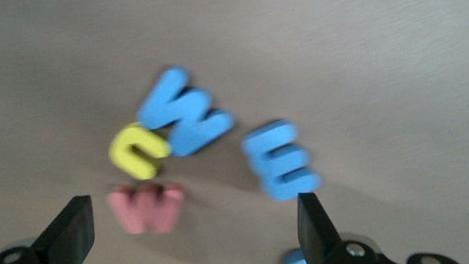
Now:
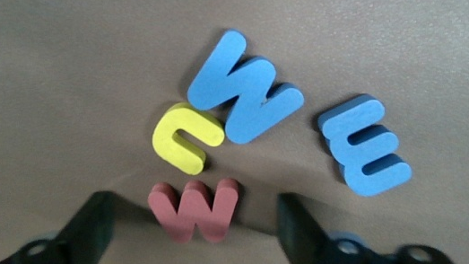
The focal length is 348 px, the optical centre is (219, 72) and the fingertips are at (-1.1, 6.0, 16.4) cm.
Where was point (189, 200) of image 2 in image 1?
[142, 199]
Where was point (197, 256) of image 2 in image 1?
[149, 244]
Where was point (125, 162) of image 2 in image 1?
[92, 167]
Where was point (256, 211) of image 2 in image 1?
[196, 209]
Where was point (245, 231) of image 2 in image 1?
[187, 225]
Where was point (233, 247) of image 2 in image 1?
[178, 237]
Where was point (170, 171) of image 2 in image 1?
[129, 175]
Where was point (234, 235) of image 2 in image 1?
[179, 228]
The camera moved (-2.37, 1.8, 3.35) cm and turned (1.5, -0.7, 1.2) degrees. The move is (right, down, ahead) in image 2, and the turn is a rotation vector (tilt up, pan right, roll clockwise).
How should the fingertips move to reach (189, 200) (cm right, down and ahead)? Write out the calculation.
Same point in image 1: (142, 199)
Lens distortion: small
With the camera's turn undone = (142, 199) rotated by (-1.5, 0.7, -1.2) degrees = (148, 211)
Disparity in x = 148 - 189 = -41 px
Pixels from centre = 148 - 219 = -71 px
Depth = (focal length × move right - pixels from centre × move ahead) / disparity = (348 × (-2.37) - (-71) × 3.35) / (-41) = (-824.76 - (-237.85)) / (-41) = -586.91 / (-41) = 14.3 cm
Right of the camera = (x - centre x) × depth / focal length = (189 - 219) × 14.3 / 348 = -1.2 cm
Down from the camera = (y - centre y) × depth / focal length = (200 - 72) × 14.3 / 348 = 5.3 cm
From the fingertips = (right, down, depth) - fingertips = (-1.2, 5.3, 14.3) - (-1.1, 6.0, 16.4) = (-0.1, -0.7, -2.1) cm
Would the fingertips close on that exact spot? yes
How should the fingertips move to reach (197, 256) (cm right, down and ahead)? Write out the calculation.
Same point in image 1: (149, 244)
Lens distortion: small
With the camera's turn undone = (149, 244) rotated by (-1.5, 0.7, -1.2) degrees = (156, 256)
Disparity in x = 156 - 197 = -41 px
Pixels from centre = 156 - 219 = -63 px
Depth = (focal length × move right - pixels from centre × move ahead) / disparity = (348 × (-2.37) - (-63) × 3.35) / (-41) = (-824.76 - (-211.05)) / (-41) = -613.71 / (-41) = 15.0 cm
Right of the camera = (x - centre x) × depth / focal length = (197 - 219) × 15.0 / 348 = -0.9 cm
Down from the camera = (y - centre y) × depth / focal length = (256 - 72) × 15.0 / 348 = 7.9 cm
From the fingertips = (right, down, depth) - fingertips = (-0.9, 7.9, 15.0) - (-1.1, 6.0, 16.4) = (0.2, 1.9, -1.4) cm
Would the fingertips close on that exact spot? no
